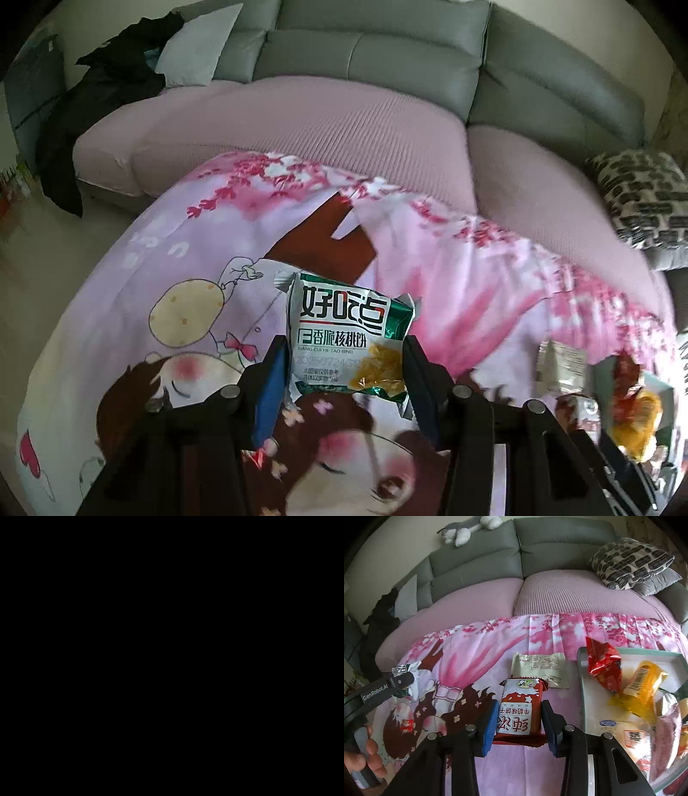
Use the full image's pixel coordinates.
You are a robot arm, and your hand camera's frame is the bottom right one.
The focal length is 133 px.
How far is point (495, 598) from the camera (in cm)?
48.3
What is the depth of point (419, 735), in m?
0.172
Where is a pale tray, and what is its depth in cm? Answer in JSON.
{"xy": [582, 688], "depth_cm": 14.5}
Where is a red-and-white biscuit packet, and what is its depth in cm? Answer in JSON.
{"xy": [520, 707], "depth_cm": 11.8}
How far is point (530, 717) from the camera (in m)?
0.109
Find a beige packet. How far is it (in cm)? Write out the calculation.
Location: (539, 664)
Endpoints: (510, 670), (567, 670)
Apparent size = 567 - 510 = 57 px
Actual size ≈ 9.0 cm
Distance from the camera = focal length * actual size / apparent size = 133 * 9.0 / 57 = 21.0 cm
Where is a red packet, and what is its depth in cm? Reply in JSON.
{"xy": [601, 664], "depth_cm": 13.8}
